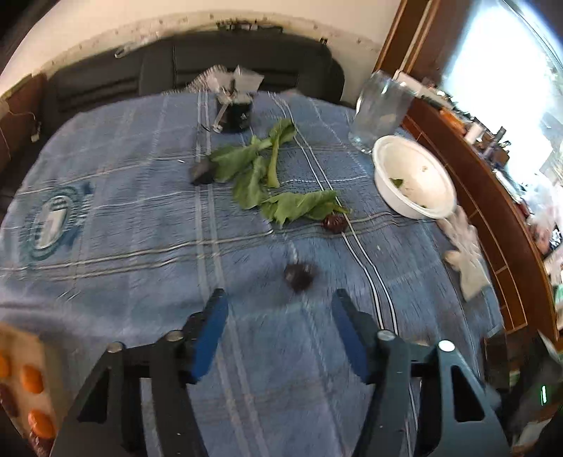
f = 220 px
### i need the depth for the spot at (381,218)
25.7 centimetres

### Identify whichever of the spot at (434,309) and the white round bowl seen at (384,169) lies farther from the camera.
the white round bowl seen at (384,169)

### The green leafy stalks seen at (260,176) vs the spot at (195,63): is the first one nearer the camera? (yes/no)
yes

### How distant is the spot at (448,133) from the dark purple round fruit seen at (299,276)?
75.4 centimetres

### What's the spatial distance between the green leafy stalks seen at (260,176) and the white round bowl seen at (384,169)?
16.9 centimetres

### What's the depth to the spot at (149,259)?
17.6 centimetres

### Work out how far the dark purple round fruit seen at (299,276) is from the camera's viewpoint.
18.4 centimetres

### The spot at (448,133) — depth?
51.0 centimetres

